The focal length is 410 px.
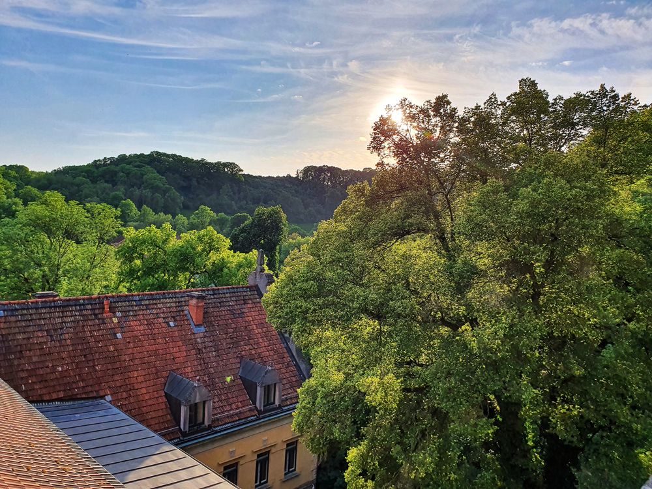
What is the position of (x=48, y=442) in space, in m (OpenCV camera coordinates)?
(-3.98, 2.84, 5.88)

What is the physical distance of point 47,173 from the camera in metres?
72.6

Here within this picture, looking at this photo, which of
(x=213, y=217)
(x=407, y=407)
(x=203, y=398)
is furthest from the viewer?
(x=213, y=217)

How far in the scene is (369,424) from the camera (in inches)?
432

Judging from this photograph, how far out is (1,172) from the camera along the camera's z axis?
58469 mm

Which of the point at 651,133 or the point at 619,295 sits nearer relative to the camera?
the point at 619,295

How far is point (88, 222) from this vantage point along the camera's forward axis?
27.8 m

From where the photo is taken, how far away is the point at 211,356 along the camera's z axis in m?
15.7

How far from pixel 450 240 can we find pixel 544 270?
299 cm

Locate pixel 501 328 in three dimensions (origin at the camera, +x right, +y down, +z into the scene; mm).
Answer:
(3904, 1883, 9133)

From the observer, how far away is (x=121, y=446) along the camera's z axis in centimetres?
941

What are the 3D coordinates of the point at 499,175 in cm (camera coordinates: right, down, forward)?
(486, -193, 1150)

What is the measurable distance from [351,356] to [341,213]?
15.4 feet

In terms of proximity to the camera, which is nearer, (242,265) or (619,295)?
(619,295)

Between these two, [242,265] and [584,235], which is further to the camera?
[242,265]

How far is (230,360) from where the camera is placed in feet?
52.7

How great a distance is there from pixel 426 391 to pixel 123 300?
11.2 meters

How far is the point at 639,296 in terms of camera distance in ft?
30.7

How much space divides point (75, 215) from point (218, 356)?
16920 mm

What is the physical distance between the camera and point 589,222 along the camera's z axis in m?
9.38

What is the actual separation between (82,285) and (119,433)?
48.7ft

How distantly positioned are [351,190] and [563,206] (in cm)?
630

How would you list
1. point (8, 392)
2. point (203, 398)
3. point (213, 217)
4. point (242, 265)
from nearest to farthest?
point (8, 392), point (203, 398), point (242, 265), point (213, 217)
